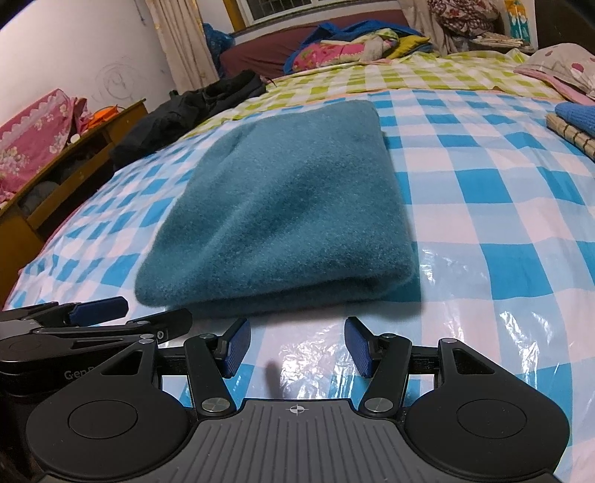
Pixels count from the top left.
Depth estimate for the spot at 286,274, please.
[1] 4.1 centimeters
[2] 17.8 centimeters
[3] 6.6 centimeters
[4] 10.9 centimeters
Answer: 2
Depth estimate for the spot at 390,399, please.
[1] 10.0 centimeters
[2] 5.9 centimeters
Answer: 2
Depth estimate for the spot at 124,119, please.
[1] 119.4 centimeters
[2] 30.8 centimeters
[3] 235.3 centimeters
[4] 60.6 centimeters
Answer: 1
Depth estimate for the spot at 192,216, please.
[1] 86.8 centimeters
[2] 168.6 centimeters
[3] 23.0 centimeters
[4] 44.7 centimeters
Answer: 3
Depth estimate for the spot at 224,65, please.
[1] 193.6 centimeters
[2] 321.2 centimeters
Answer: 1
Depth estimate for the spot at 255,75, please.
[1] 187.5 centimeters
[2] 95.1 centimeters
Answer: 2
